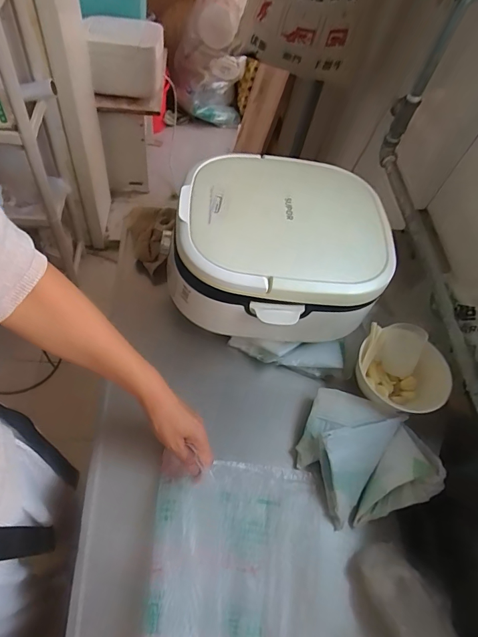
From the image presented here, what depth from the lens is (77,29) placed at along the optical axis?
4.279ft

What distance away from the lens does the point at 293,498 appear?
20.85 inches

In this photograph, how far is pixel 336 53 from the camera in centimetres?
100.0

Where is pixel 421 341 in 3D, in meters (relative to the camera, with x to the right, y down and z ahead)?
(0.272, 0.040, 0.626)

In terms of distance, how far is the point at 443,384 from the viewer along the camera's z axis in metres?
0.617

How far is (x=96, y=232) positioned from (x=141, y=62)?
0.672 meters

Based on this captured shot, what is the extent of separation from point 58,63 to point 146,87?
46.6 centimetres

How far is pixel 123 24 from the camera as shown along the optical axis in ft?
4.961

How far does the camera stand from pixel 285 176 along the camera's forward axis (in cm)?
67.4

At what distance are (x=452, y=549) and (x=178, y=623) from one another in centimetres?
41.9

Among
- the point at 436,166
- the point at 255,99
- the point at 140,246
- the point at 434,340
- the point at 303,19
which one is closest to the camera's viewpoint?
the point at 434,340

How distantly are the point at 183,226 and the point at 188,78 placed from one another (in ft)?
6.468

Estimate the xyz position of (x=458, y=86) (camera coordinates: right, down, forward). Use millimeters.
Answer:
(504, -535, 1025)

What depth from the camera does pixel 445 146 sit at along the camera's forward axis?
1235 millimetres

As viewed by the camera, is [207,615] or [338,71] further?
[338,71]

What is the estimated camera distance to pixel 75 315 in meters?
0.382

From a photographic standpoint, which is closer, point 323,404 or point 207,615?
point 207,615

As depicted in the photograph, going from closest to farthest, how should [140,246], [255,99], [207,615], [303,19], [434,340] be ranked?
[207,615], [434,340], [140,246], [303,19], [255,99]

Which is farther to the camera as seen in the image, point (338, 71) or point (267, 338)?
point (338, 71)

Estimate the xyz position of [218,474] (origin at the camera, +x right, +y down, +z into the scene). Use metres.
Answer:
(-0.031, 0.223, 0.529)

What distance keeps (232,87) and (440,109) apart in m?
1.535

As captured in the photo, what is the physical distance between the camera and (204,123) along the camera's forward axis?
231.9 centimetres

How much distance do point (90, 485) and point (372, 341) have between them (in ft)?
1.545
